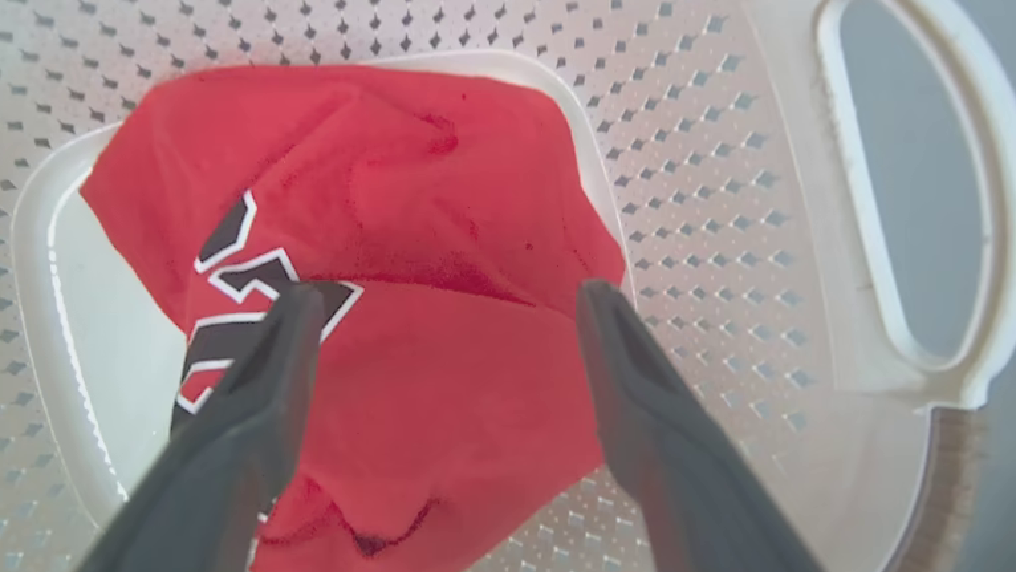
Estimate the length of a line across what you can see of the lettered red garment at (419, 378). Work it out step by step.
Actual size ~ 18.7 cm
Endpoints: (285, 68), (492, 547)
Size in pixels = sqrt((492 - 285)**2 + (547 - 68)**2) = 522 px
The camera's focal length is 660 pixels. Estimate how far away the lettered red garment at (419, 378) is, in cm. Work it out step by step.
Depth = focal length * actual size / size in pixels = 660 * 18.7 / 522 = 23.6 cm
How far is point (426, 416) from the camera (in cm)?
20.4
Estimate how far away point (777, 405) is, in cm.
20.7
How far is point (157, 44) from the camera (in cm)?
22.8
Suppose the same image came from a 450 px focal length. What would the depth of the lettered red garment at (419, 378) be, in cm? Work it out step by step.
Depth = focal length * actual size / size in pixels = 450 * 18.7 / 522 = 16.1 cm
